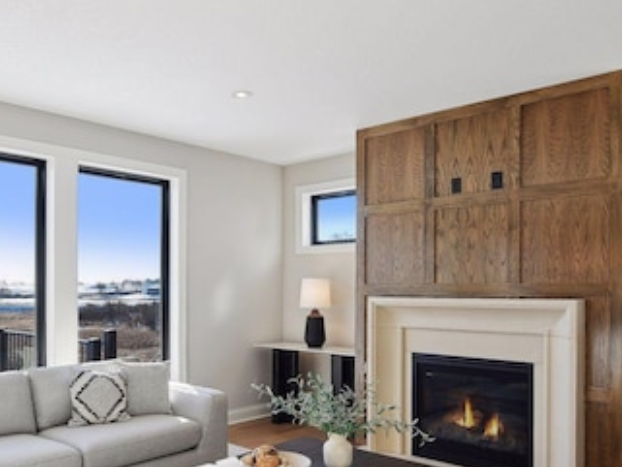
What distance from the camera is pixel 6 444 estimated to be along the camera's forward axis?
306 cm

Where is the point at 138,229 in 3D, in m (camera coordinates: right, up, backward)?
(-1.49, 0.03, -5.19)

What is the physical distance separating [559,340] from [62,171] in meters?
3.62

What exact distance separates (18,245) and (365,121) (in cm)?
276

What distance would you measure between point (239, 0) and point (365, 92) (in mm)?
1479

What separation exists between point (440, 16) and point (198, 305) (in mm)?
3249

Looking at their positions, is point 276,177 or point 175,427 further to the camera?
point 276,177

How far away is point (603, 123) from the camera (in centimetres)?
396

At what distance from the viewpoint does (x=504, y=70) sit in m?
3.86

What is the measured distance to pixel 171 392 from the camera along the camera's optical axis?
4047 millimetres

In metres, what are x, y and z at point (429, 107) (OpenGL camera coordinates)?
(0.81, 0.87, -4.55)

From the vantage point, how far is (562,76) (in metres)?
3.99

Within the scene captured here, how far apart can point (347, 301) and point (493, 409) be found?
73.5 inches

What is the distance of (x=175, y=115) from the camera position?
15.0ft

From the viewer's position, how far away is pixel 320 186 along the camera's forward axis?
240 inches

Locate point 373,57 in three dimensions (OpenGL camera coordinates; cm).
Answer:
(33, 96, -359)

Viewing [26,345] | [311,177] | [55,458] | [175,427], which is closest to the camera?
[55,458]

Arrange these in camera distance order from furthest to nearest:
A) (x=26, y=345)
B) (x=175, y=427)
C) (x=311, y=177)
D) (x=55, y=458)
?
(x=311, y=177) → (x=26, y=345) → (x=175, y=427) → (x=55, y=458)

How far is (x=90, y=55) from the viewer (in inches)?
135

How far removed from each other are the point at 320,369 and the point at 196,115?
2.72 metres

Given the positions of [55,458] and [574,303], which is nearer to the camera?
[55,458]

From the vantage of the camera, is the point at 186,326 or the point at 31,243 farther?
the point at 186,326

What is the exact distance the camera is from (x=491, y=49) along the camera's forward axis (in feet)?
11.6
